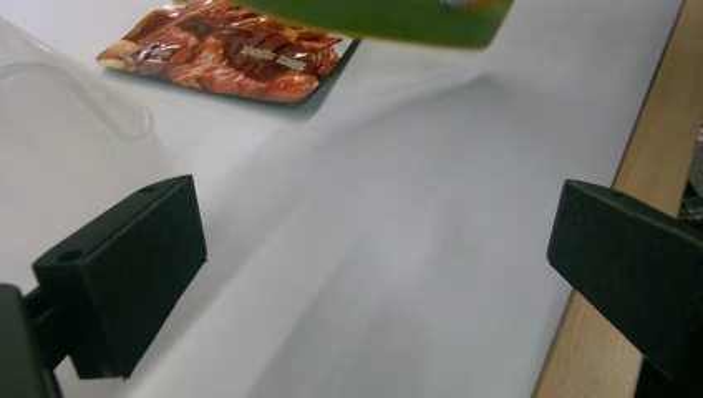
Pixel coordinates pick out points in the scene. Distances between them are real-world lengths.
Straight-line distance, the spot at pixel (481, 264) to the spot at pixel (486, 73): 130 mm.
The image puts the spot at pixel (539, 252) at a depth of 151 mm.
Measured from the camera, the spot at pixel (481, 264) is 149 mm away.
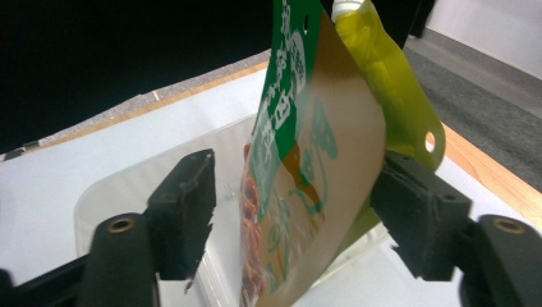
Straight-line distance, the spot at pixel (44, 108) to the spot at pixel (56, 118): 66 mm.
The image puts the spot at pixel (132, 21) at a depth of 1015 mm.
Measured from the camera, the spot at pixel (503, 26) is 1276 mm away.
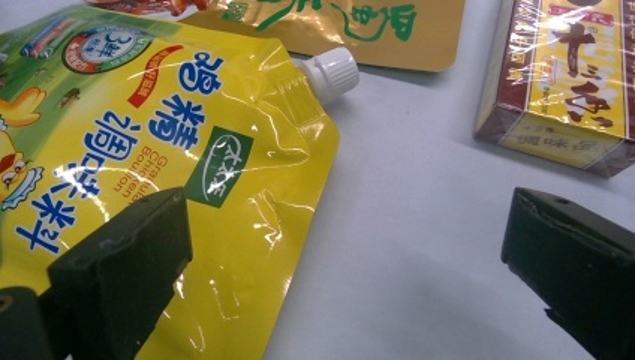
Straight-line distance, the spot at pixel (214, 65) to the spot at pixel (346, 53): 60 mm.
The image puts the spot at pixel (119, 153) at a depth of 131 mm.
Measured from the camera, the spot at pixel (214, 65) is 147 mm away.
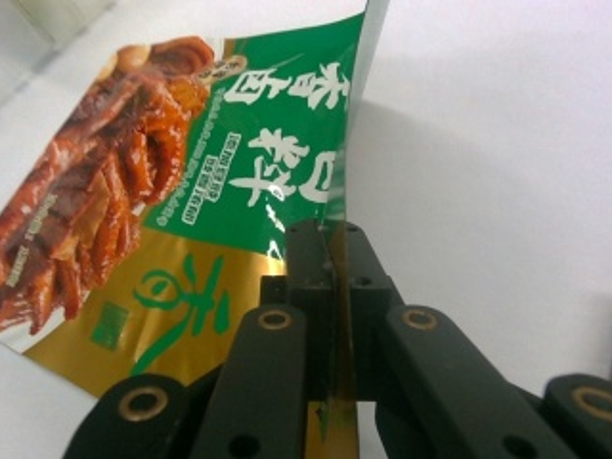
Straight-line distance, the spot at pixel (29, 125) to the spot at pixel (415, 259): 213 mm.
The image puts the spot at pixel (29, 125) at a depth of 219 mm.
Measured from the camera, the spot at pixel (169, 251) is 160 mm away.
